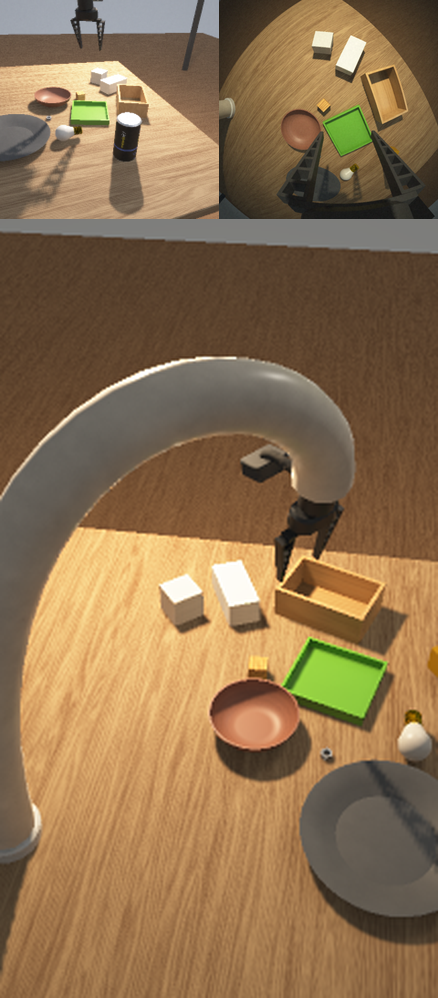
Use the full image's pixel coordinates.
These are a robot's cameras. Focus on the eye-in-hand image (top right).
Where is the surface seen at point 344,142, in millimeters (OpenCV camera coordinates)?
(55, 113, 369)

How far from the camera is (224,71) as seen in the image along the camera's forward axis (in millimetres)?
1132

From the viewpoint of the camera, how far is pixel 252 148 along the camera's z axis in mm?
392

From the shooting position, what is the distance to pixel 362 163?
0.38 meters

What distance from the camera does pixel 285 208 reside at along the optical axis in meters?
0.44

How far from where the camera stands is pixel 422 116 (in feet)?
1.15

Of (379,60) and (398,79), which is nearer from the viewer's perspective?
(398,79)

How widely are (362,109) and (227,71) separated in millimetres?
1920

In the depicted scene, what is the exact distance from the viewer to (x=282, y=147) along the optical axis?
1.259ft

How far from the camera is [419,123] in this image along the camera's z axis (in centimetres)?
35.4

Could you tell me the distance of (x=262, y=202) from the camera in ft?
1.48

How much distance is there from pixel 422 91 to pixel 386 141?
10.19 inches

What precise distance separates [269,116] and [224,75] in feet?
5.56

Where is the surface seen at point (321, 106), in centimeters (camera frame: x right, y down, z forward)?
(-2.1, -0.7, 33.0)

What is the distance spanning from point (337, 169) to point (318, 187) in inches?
5.40

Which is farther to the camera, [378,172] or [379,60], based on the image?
[378,172]
